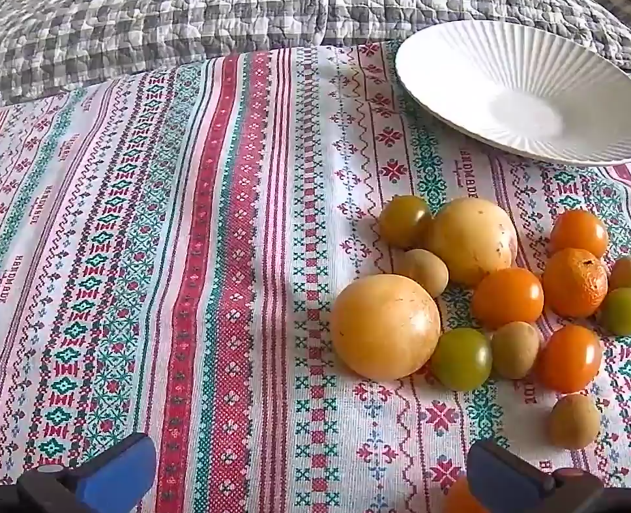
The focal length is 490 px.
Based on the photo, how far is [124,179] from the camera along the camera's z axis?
0.340 metres

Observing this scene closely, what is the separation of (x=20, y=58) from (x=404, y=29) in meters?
0.409

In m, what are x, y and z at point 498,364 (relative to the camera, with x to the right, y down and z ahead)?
(0.088, 0.049, 0.217)

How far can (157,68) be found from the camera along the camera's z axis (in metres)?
0.438

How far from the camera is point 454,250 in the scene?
9.80 inches

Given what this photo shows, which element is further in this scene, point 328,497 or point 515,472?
point 328,497

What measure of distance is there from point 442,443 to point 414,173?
0.589ft

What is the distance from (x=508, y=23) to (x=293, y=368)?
37.8 centimetres

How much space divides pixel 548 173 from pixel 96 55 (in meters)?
0.425

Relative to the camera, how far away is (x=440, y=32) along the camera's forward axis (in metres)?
0.387

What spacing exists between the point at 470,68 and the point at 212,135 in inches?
8.72

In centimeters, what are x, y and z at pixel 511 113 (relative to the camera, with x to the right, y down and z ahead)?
(15.7, -12.0, 36.1)

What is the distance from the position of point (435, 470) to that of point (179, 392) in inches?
5.06

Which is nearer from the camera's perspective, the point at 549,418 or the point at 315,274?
the point at 549,418

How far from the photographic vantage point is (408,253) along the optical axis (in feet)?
0.832

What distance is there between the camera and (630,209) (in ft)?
0.951

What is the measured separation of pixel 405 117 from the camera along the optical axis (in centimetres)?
35.5

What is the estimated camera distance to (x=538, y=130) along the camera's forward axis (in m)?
0.345

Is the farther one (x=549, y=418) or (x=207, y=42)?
(x=207, y=42)

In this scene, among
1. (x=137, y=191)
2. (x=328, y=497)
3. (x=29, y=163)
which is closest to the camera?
(x=328, y=497)

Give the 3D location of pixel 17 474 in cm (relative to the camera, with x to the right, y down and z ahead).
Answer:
(-15.7, 10.8, 20.0)

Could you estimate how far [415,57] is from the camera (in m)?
0.363

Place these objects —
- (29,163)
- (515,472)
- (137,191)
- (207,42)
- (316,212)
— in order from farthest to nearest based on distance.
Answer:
(207,42), (29,163), (137,191), (316,212), (515,472)
